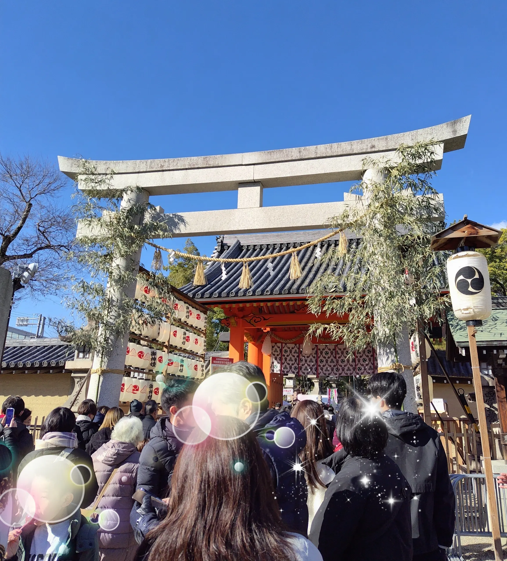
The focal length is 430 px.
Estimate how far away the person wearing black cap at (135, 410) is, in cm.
449.6
